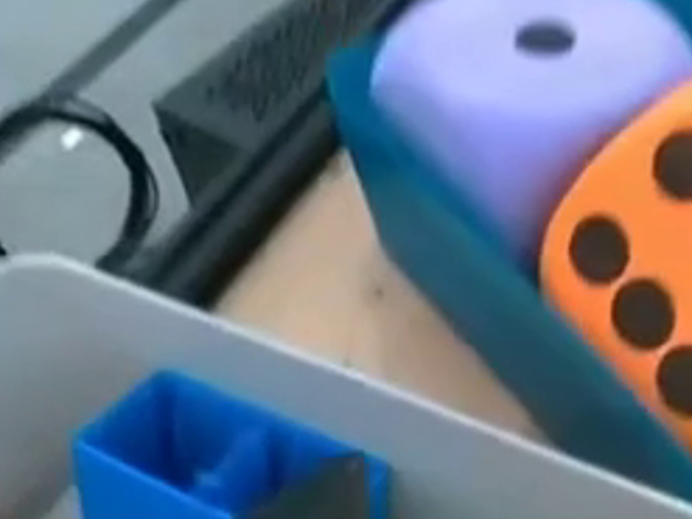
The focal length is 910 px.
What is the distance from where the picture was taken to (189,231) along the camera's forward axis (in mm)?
310

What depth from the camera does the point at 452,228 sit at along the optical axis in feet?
0.785

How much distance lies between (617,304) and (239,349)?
0.086 meters

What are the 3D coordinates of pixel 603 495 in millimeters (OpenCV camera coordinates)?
(49, 45, 166)

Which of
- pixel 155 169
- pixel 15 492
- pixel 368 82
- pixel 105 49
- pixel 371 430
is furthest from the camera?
pixel 105 49

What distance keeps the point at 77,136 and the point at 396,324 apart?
1.489 metres

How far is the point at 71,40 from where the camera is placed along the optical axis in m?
1.960

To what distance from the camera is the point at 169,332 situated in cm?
21.3

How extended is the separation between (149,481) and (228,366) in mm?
30

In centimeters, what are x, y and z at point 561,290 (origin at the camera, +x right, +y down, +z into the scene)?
(5.3, 0.8, 21.8)

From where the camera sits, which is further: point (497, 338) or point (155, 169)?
point (155, 169)

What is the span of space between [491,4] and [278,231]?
0.113 meters

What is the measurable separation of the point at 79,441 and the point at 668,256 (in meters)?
0.136

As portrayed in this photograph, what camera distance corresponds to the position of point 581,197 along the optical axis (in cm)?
21.5

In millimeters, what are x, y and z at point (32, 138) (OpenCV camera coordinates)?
(-543, -208, 1693)

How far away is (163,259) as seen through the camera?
0.303 metres

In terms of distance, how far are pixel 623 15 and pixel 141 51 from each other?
1.744 metres

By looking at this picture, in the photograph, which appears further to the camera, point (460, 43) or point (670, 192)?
point (460, 43)

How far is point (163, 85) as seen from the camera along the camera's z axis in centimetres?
181.8

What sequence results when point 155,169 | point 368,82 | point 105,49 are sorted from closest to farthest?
1. point 368,82
2. point 155,169
3. point 105,49

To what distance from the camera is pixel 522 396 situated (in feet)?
0.859

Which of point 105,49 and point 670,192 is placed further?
point 105,49

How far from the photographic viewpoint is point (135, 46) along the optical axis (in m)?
1.918
